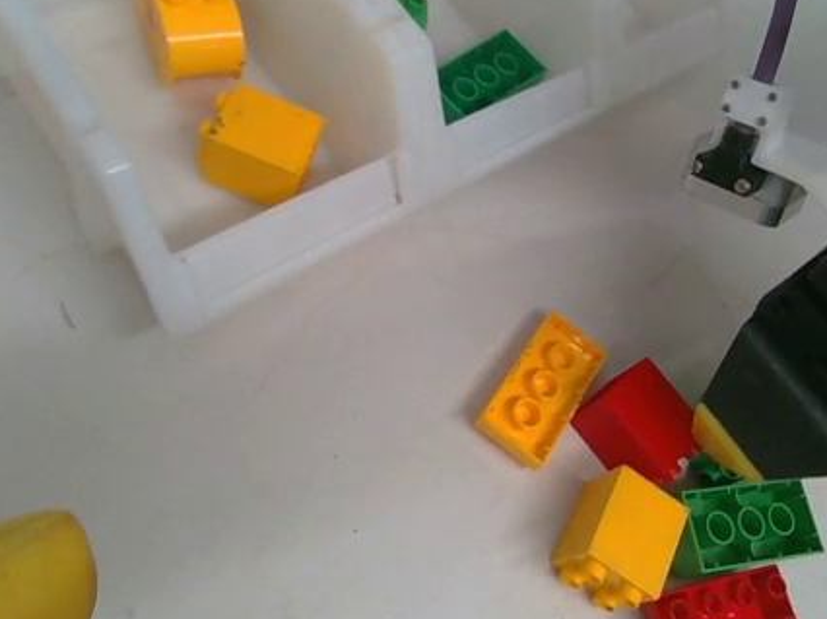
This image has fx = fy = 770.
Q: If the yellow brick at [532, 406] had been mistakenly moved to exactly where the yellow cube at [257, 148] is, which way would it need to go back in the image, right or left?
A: right
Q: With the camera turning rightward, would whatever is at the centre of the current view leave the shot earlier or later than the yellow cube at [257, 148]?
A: later
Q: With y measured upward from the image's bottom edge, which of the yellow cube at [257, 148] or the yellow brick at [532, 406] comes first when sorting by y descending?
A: the yellow cube
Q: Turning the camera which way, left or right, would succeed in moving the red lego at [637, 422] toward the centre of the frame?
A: right
